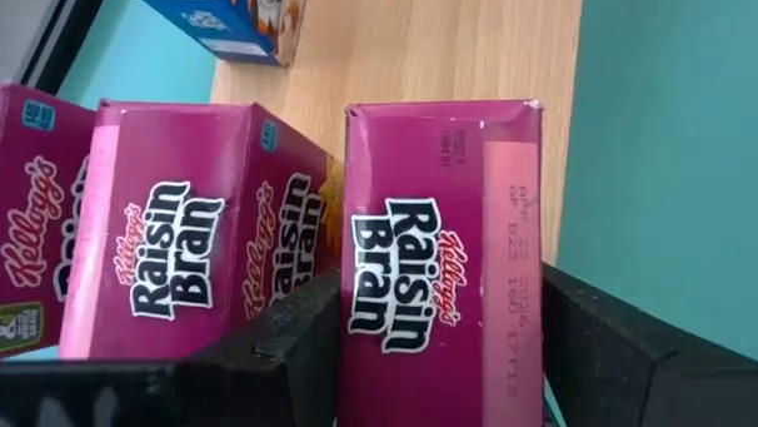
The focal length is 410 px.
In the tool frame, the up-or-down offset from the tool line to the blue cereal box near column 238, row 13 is 7.4 centimetres up.
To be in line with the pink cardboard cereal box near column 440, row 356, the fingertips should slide 0.3 centimetres left.
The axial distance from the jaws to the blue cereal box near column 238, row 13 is 9.0 centimetres.
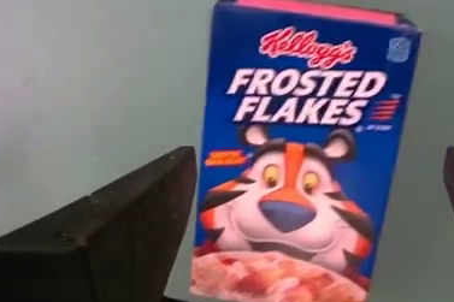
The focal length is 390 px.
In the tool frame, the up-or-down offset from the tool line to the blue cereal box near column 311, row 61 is 2.2 centimetres up.
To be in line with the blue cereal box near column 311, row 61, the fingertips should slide 0.2 centimetres left.
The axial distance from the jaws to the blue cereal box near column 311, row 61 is 2.9 centimetres.
